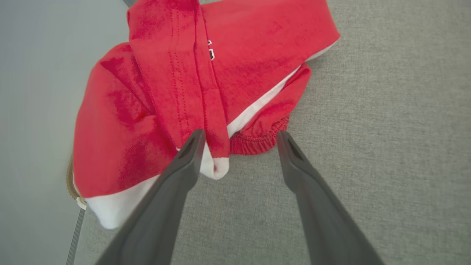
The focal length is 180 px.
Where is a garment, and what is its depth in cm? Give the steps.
Position in the image: (208, 72)
Edge pixels: (74, 139), (331, 17)
Span in the image = √((331 − 74)² + (139 − 17)²) = 284 px
Physical span ≈ 19.8 cm
Depth = focal length × physical span / span in the image = 180 × 19.8 / 284 = 12.5 cm
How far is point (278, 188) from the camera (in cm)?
13.3
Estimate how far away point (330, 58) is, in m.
0.156
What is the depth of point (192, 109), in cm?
12.2
